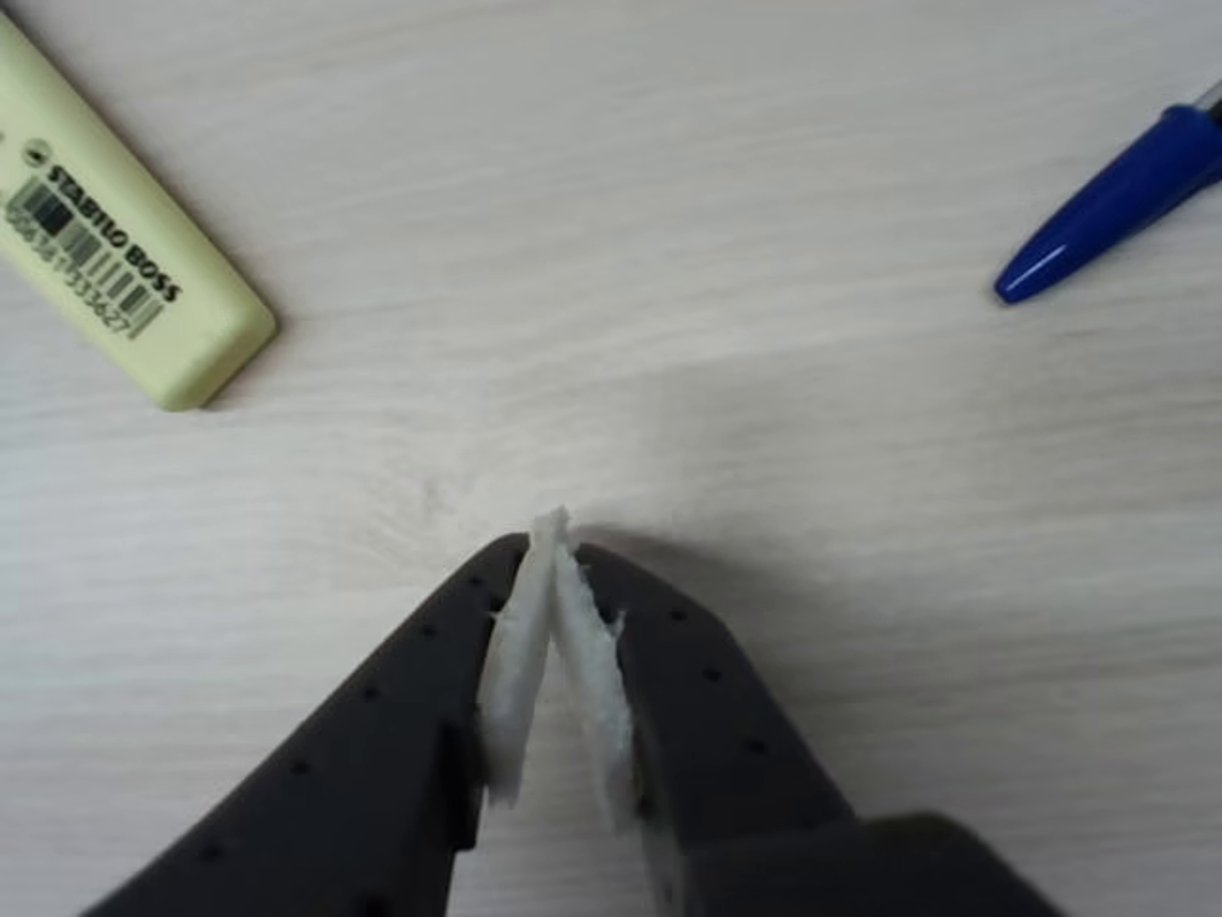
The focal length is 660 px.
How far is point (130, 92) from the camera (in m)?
0.14
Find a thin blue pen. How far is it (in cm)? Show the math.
Position in the image: (1117, 193)
Opposite edges: (1098, 172), (1137, 233)
Span in the image = sqrt((1137 - 1098)^2 + (233 - 172)^2) = 72 px
True span ≈ 1.2 cm
Depth = focal length * true span / span in the image = 660 * 1.2 / 72 = 11.0 cm
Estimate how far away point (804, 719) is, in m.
0.13
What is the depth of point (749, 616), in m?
0.13
